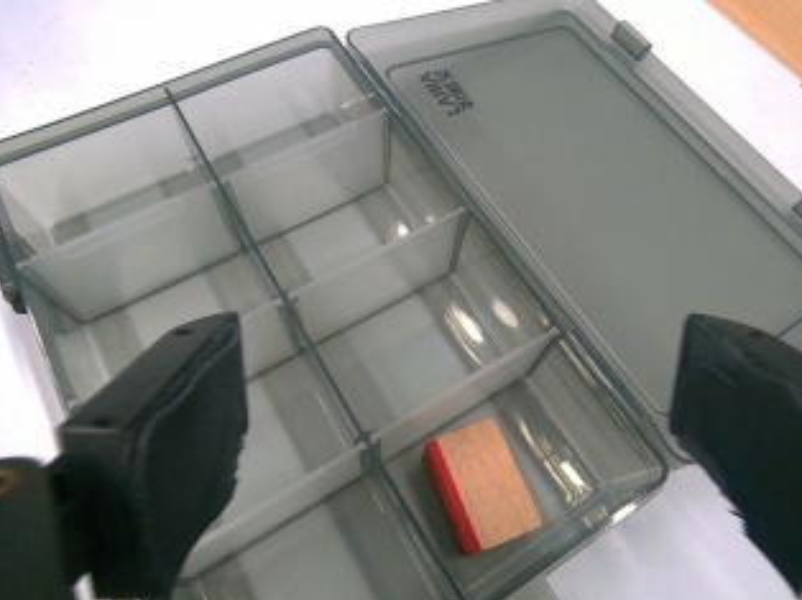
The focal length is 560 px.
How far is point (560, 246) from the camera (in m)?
0.215
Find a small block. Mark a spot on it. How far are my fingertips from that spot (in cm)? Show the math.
Where the fingertips would meet: pixel (454, 338), depth ≈ 11.2 cm
Small block: pixel (484, 483), depth ≈ 16.5 cm
Ahead = object depth − fingertip depth = 16.5 − 11.2 = 5.3 cm
Right of the fingertips ≈ 1.3 cm
Down from the fingertips ≈ 4.6 cm
Total distance = √(ahead² + right² + down²) = √(5.3² + 1.3² + 4.6²) = 7.1 cm
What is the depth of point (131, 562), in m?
0.066
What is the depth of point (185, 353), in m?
0.081
